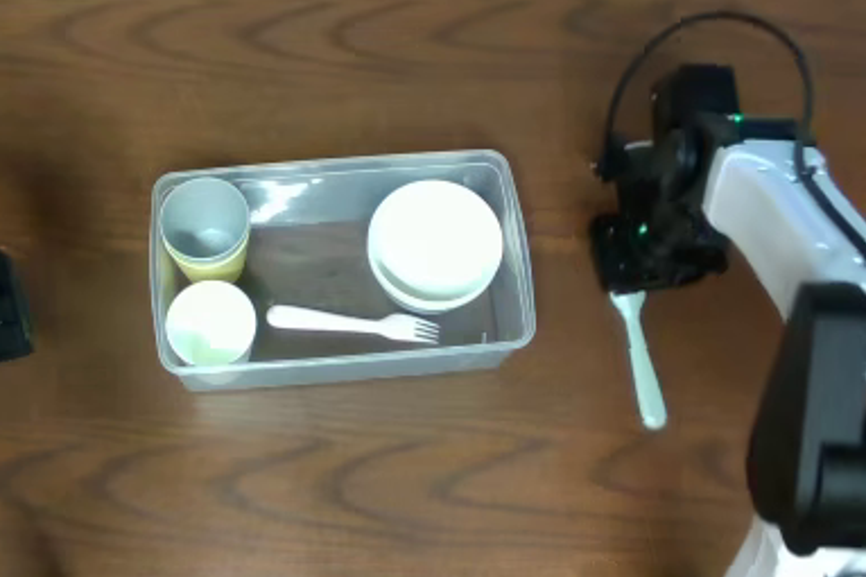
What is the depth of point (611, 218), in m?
0.853
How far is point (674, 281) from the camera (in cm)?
84.4
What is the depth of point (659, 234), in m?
0.782
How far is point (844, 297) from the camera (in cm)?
50.2
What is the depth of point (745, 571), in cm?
60.7
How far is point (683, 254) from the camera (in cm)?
79.7
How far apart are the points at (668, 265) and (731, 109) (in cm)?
13.2
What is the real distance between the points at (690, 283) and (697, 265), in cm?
2.2
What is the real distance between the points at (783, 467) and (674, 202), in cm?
26.1
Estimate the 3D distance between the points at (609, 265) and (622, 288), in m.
0.024
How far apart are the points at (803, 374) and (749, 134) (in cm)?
22.2
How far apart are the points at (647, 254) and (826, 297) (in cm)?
31.8
